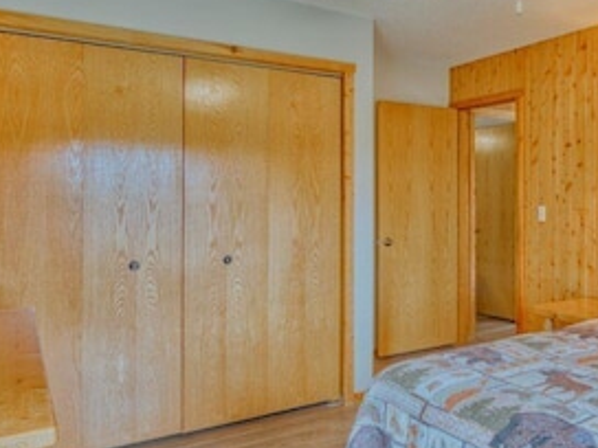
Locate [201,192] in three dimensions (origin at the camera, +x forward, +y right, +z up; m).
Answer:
(3.51, -0.48, 0.17)

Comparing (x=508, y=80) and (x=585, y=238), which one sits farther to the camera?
(x=508, y=80)

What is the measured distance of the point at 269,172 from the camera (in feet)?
11.9

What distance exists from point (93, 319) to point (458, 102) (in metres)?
3.16

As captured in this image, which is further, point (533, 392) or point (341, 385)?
point (341, 385)

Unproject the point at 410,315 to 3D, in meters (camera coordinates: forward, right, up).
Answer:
(4.83, 0.93, -0.75)

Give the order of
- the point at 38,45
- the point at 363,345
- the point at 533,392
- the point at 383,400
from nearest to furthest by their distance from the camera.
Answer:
1. the point at 533,392
2. the point at 383,400
3. the point at 38,45
4. the point at 363,345

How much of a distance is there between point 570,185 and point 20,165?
10.1ft

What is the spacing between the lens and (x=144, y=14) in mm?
3391

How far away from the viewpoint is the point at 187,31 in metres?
3.46

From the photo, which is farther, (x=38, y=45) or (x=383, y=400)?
(x=38, y=45)

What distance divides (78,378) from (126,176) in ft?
3.36

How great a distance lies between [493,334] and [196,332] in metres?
3.05

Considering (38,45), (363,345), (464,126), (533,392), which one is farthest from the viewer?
(464,126)

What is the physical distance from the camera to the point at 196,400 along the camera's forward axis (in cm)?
351

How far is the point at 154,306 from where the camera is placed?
3434 millimetres

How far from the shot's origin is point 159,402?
3445mm

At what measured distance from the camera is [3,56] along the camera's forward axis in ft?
10.6

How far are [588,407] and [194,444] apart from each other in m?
2.40

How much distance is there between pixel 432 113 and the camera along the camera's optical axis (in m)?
4.83

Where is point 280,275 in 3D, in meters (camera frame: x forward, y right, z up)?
(3.68, -0.07, -0.31)

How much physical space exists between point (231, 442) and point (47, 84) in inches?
79.1

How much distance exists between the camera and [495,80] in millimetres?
4434
